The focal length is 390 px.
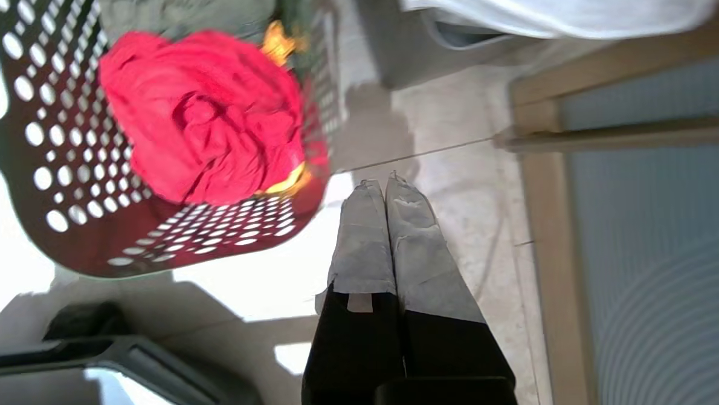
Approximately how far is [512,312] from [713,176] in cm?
43.3

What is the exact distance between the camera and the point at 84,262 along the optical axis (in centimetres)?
33.2

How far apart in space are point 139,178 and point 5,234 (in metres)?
0.29

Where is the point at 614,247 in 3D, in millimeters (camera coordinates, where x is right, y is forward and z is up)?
(348, 533, -62)

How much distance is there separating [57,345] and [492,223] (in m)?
0.67

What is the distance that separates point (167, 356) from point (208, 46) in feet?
1.25

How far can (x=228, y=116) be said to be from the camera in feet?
1.56

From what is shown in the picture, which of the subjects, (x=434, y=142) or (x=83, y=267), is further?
(x=434, y=142)

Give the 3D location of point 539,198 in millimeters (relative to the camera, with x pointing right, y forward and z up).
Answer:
(317, 688, 7)

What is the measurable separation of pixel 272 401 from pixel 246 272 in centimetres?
23.5

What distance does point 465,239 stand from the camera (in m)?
0.72

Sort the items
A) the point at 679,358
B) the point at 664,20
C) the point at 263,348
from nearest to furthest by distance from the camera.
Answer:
the point at 664,20, the point at 679,358, the point at 263,348

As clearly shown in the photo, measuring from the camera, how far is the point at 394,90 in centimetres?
66.9

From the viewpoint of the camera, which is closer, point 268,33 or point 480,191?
point 268,33

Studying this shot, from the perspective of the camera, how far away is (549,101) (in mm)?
589

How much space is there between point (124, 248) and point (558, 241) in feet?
2.07

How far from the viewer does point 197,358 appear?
2.111 ft

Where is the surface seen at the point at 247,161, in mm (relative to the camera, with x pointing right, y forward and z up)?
(-148, 511, 55)

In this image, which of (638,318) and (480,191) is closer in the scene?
(638,318)

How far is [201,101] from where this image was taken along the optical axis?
441mm

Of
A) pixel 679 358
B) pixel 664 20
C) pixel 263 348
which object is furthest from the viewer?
pixel 263 348

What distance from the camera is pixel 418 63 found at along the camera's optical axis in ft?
1.62

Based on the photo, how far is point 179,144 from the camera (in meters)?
0.46
